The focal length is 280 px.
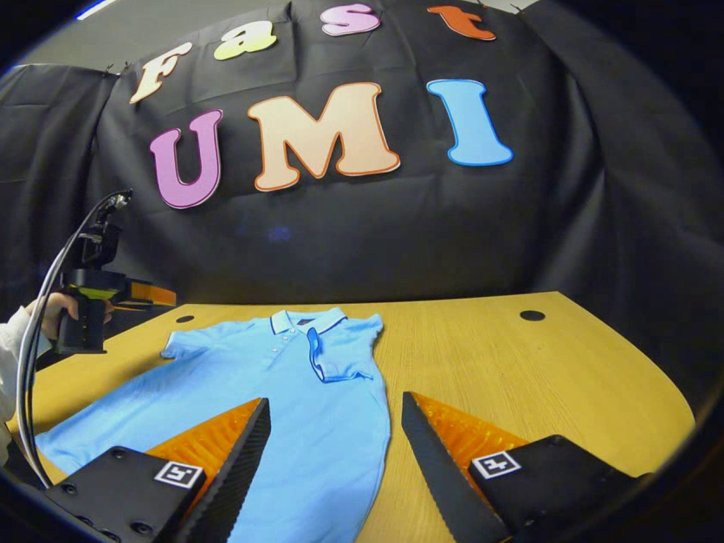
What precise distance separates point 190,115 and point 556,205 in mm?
1074

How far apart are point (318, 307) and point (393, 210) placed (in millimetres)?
330

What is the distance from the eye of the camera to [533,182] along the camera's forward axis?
578 millimetres

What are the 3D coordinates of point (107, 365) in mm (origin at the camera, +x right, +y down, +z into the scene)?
(-503, 213, 344)

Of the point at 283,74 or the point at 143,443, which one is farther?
the point at 283,74

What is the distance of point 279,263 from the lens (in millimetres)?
698

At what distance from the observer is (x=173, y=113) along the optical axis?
1.920ft

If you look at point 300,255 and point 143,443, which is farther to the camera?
point 300,255

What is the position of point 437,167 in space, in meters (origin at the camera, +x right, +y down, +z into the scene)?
(0.185, -0.279, 0.602)

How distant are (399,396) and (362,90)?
76.3 cm

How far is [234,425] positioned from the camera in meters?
0.097

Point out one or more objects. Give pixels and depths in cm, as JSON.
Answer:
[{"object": "table", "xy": [539, 378], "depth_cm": 29.7}, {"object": "light-blue shirt", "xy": [296, 412], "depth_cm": 29.2}]

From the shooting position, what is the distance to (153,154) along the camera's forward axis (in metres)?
0.614

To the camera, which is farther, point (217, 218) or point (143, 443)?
point (217, 218)

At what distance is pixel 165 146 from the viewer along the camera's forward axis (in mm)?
606

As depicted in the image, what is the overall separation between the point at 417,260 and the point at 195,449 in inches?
24.94

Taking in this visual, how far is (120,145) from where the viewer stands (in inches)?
23.72

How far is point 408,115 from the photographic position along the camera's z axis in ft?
1.917
